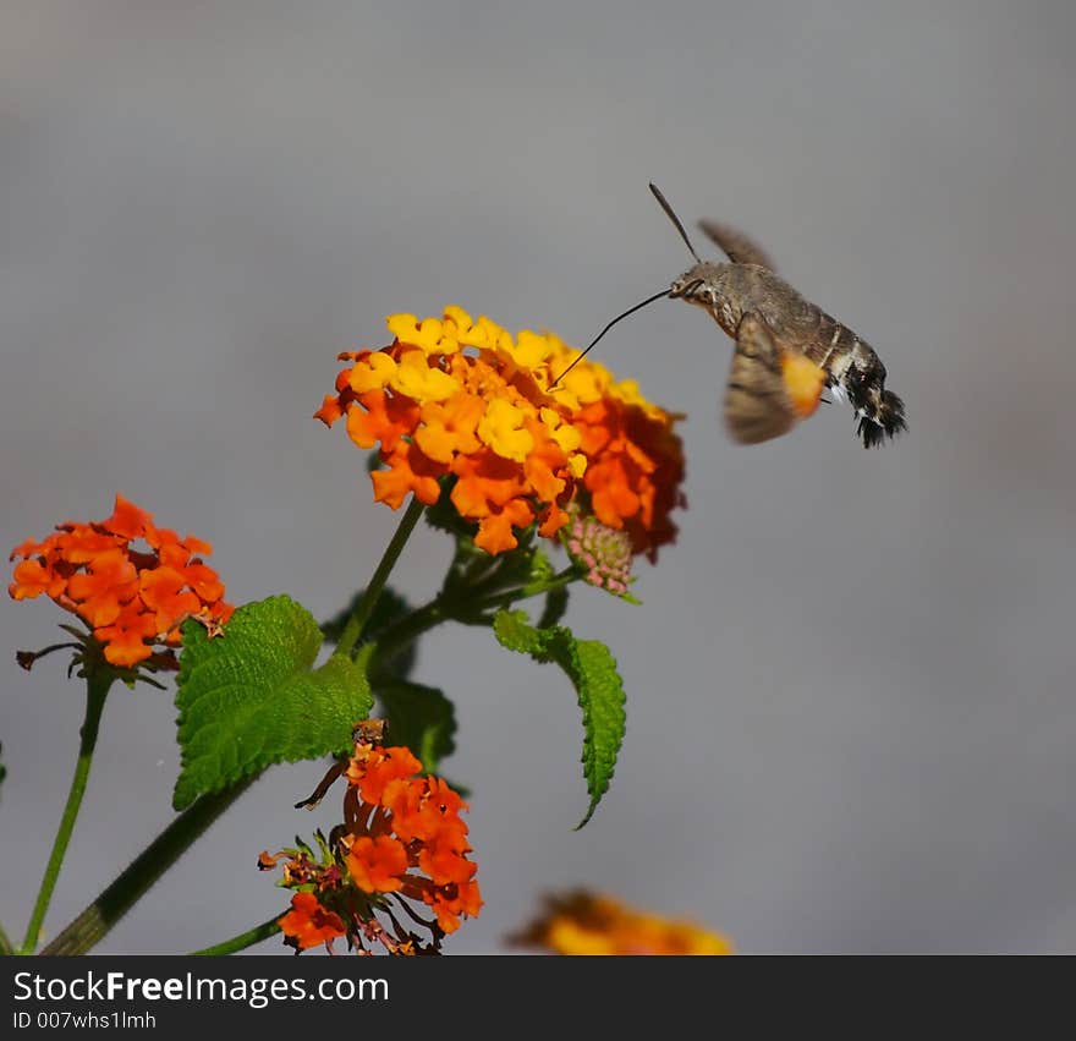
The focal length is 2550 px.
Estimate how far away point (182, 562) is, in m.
0.269
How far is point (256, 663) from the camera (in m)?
0.262
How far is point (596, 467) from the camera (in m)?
0.299
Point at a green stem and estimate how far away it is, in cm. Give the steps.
Position in the image: (73, 799)
Endpoints: (29, 953), (105, 669)
Apparent size = √((105 - 29)² + (953 - 669)²) = 294 px
Physical size ≈ 3.1 cm
Depth = focal length · physical size / apparent size = 2550 · 3.1 / 294 = 26.9 cm
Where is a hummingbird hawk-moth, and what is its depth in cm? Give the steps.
Position in the image: (778, 344)
Endpoints: (651, 190), (880, 442)
Apparent size = √((880 - 651)² + (442 - 190)²) = 341 px
Physical size ≈ 4.2 cm
Depth = focal length · physical size / apparent size = 2550 · 4.2 / 341 = 31.4 cm
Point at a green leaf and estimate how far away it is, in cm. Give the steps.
Position in the image: (588, 689)
Endpoints: (520, 611), (608, 789)
Apparent size = √((608 - 520)² + (789 - 611)²) = 199 px
Physical size ≈ 2.1 cm
Depth = focal length · physical size / apparent size = 2550 · 2.1 / 199 = 26.9 cm
